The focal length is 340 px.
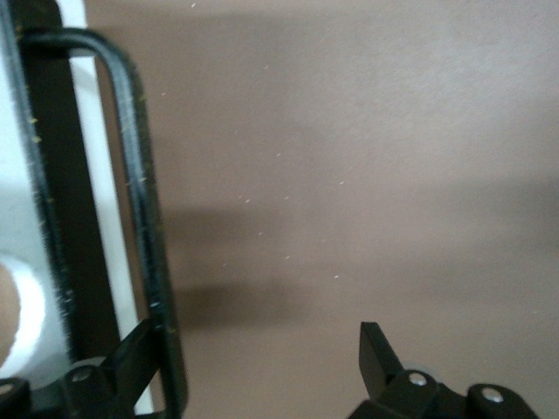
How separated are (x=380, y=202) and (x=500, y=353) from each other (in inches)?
6.97

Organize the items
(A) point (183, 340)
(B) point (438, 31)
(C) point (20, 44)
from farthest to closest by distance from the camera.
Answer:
1. (A) point (183, 340)
2. (B) point (438, 31)
3. (C) point (20, 44)

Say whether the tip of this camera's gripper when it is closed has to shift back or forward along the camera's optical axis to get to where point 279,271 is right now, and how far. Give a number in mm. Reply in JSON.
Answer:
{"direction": "forward", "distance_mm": 127}

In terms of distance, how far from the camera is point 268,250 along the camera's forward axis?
0.288m

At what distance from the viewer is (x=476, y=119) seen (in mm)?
264

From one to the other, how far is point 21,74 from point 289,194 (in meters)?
0.194

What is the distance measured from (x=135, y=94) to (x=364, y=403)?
0.391ft

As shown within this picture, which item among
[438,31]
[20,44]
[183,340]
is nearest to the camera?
[20,44]

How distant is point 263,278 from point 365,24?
21.8 centimetres

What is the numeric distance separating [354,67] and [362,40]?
0.020 meters

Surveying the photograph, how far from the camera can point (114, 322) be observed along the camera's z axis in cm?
15.9

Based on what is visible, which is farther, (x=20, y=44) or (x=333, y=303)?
(x=333, y=303)

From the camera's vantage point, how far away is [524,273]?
0.937ft

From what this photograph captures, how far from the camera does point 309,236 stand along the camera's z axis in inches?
11.23

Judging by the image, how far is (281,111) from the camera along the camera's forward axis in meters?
0.268

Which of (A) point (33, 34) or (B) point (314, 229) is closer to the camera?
(A) point (33, 34)

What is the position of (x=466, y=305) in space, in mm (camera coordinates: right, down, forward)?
(161, 81, 293)

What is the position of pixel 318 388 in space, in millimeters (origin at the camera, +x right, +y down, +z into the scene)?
(33, 163, 312)

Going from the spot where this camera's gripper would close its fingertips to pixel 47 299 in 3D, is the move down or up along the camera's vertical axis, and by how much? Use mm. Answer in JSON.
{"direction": "up", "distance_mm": 29}

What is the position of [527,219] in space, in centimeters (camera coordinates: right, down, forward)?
(20.3, 0.5, 27.7)

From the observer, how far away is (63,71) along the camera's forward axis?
0.132m

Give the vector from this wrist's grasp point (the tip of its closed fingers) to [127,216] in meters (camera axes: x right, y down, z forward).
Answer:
(-0.091, -0.060, 0.056)

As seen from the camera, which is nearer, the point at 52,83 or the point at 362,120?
the point at 52,83

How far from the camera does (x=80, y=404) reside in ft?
0.302

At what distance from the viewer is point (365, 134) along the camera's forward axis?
0.269 meters

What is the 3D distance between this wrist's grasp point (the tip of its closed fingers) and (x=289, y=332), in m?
0.145

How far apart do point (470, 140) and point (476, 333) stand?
0.555 feet
